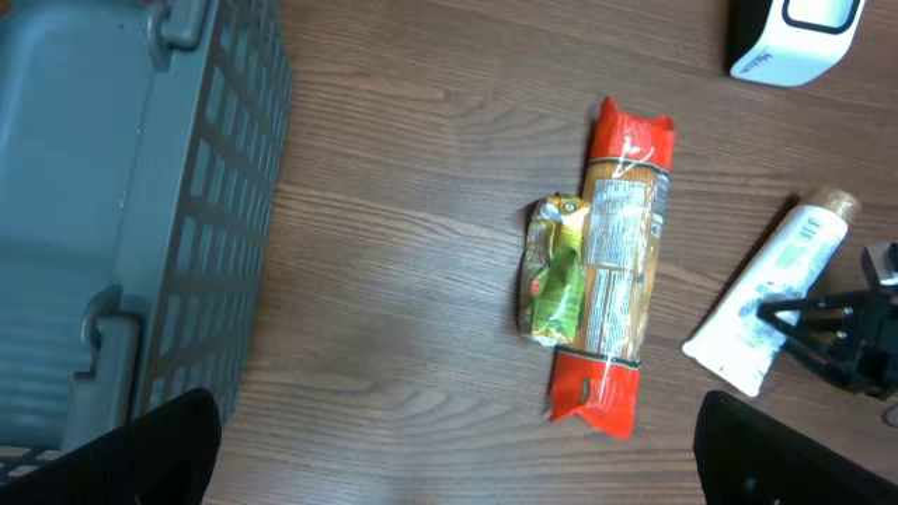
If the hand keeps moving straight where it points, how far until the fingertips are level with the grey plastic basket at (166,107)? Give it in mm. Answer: 119
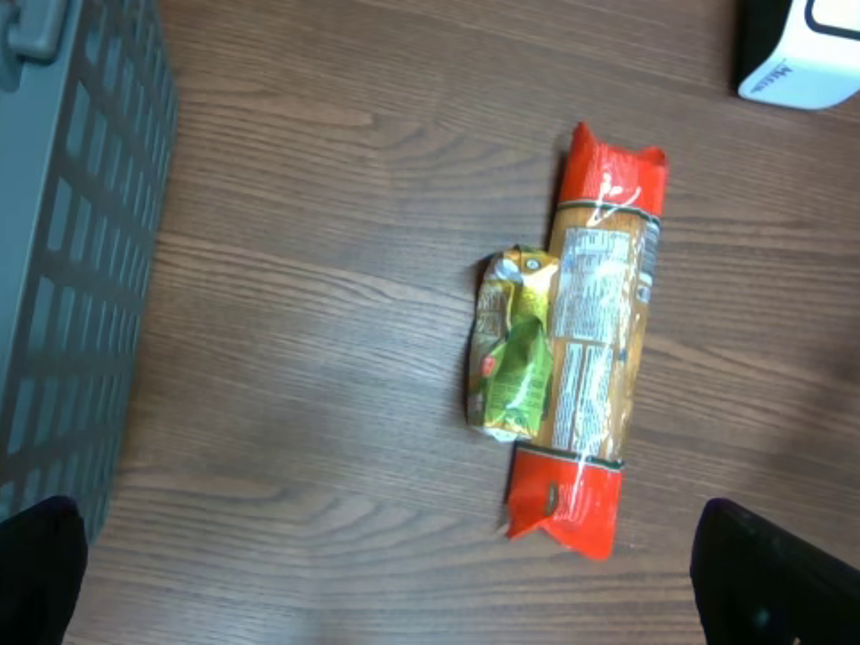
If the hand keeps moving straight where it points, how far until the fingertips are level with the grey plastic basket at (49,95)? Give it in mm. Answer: 127
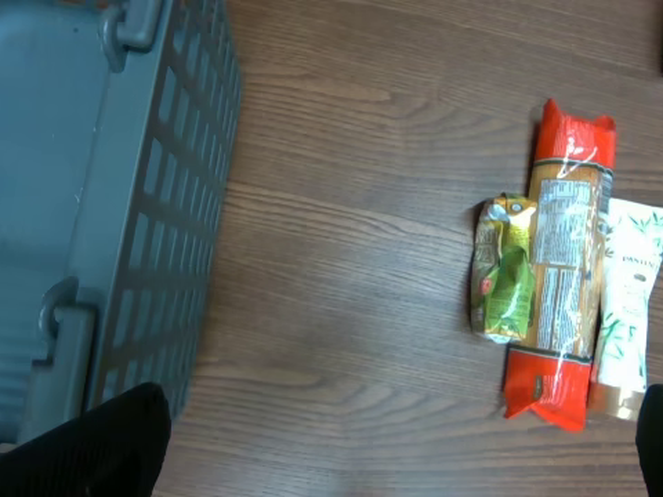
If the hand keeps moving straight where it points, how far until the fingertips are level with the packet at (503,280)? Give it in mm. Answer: 269
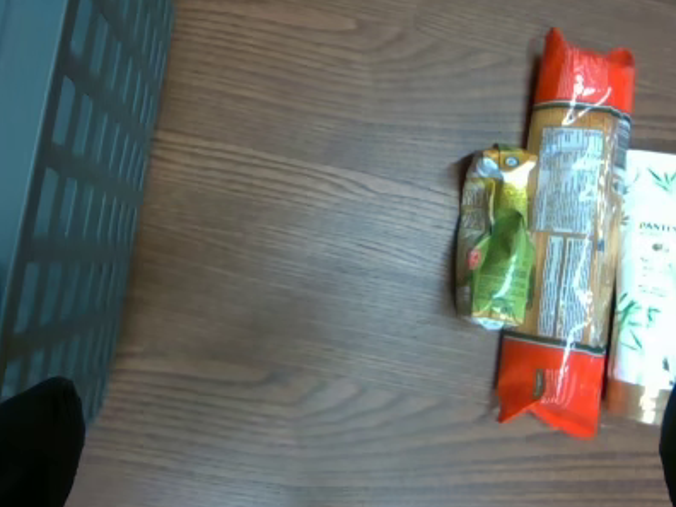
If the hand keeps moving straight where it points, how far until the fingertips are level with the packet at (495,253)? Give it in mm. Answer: 268
